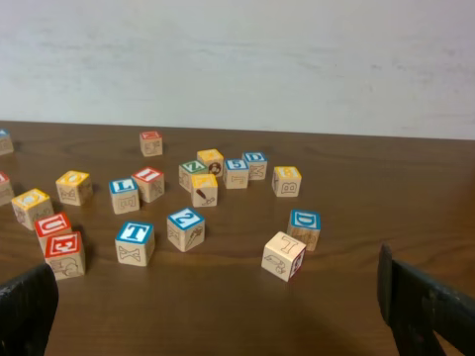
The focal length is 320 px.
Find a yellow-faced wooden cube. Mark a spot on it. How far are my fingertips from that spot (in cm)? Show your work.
Where the fingertips would meet: at (214, 294), depth ≈ 9.5 cm
Yellow-faced wooden cube: at (32, 203), depth ≈ 34.7 cm
Forward = object depth - fingertip depth = 34.7 - 9.5 = 25.2 cm
Right of the fingertips ≈ -19.8 cm
Down from the fingertips ≈ -0.6 cm
Distance = sqrt(forward^2 + right^2 + down^2) = sqrt(25.2^2 + (-19.8)^2 + (-0.6)^2) = 32.1 cm
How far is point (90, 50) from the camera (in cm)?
55.1
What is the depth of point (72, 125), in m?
0.611
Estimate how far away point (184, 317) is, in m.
0.273
